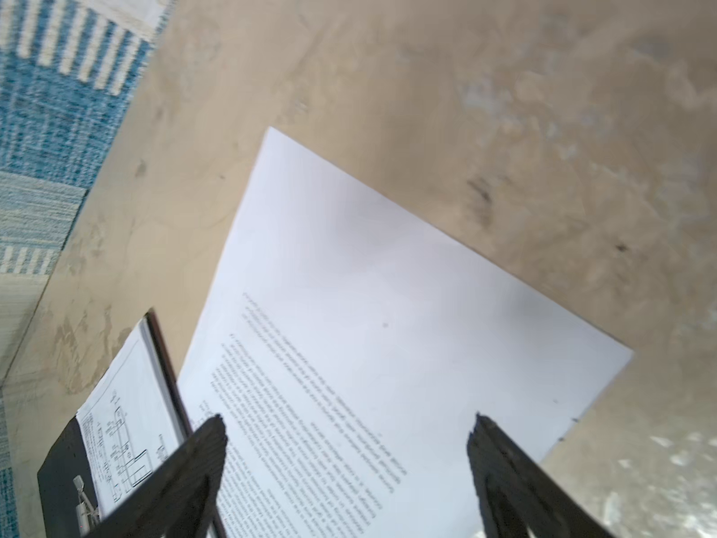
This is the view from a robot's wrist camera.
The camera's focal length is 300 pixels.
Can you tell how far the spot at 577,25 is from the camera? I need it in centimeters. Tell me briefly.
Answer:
Estimated at 11.4 cm.
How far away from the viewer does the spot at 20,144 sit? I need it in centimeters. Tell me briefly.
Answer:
Roughly 31.1 cm.
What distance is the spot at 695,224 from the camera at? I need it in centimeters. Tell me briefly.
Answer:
About 10.0 cm from the camera.
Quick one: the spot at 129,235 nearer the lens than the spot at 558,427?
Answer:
No
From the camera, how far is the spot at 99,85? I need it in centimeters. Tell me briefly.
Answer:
Looks like 30.3 cm.
